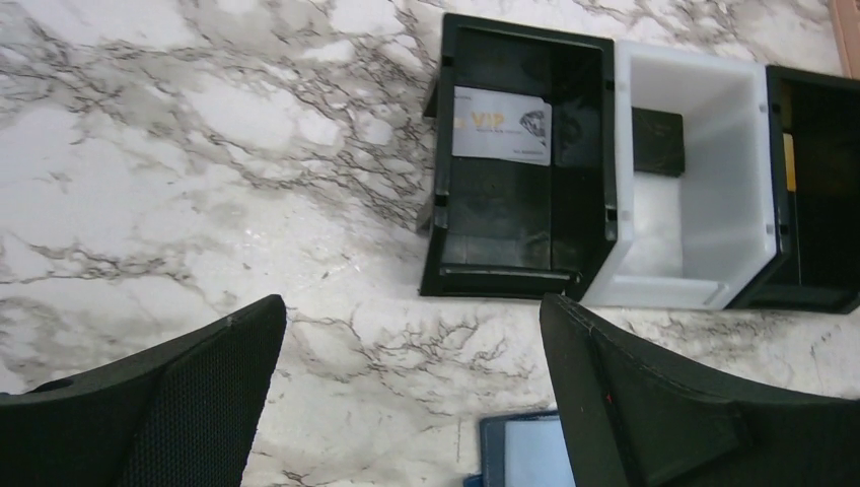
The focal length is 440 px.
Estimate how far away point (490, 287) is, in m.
0.308
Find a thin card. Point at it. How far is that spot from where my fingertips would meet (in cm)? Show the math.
Where the fingertips would meet: at (412, 303), depth ≈ 14.9 cm
Thin card: at (503, 121), depth ≈ 35.6 cm
Ahead = object depth - fingertip depth = 35.6 - 14.9 = 20.7 cm
Right of the fingertips ≈ 6.3 cm
Down from the fingertips ≈ -12.2 cm
Total distance = √(ahead² + right² + down²) = √(20.7² + 6.3² + (-12.2)²) = 24.8 cm
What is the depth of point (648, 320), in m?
0.364
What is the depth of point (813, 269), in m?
0.387
